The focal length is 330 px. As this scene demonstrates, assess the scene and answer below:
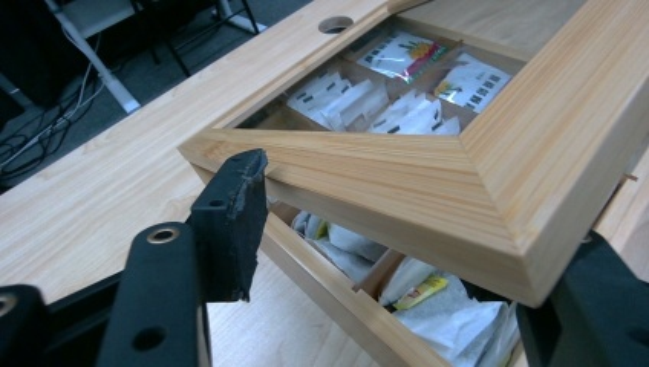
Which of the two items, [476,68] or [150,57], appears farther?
[150,57]

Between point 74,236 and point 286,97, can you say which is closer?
point 286,97

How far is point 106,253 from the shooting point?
28.4 centimetres

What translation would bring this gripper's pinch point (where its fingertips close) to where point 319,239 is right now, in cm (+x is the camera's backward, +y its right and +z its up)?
(-8.6, -1.3, -3.1)

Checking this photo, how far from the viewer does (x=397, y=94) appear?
247mm

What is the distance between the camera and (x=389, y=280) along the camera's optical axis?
173 millimetres

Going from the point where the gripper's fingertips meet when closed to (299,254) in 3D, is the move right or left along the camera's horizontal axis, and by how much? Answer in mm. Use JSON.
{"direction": "left", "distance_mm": 23}

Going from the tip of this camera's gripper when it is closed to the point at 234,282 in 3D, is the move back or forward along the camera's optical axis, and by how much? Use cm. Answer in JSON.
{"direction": "back", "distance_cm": 2.8}

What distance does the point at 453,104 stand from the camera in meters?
0.230

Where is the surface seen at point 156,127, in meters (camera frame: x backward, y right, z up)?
(-0.383, -0.194, 0.065)

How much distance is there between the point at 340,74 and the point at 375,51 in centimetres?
4.1

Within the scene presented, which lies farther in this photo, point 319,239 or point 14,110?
point 14,110

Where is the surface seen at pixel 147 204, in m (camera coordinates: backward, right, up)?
(-0.311, -0.166, -0.019)

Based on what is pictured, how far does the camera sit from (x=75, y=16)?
1491 mm

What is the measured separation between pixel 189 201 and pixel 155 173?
0.061 meters

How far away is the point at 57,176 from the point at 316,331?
332 mm

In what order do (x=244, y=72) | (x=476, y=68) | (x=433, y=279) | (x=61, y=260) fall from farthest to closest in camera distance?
(x=244, y=72)
(x=61, y=260)
(x=476, y=68)
(x=433, y=279)

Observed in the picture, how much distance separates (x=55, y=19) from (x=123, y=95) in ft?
1.434

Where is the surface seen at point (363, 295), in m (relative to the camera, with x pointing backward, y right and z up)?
(-0.156, 0.018, -0.053)

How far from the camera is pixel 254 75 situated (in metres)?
0.420

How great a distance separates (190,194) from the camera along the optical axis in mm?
310

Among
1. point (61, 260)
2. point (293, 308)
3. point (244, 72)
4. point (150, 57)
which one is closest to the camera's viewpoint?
point (293, 308)

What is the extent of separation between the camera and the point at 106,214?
1.021 ft

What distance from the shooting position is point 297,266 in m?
0.186

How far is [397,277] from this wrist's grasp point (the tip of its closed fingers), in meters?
0.081

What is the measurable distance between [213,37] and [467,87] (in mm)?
1972

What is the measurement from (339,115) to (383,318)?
0.493 feet
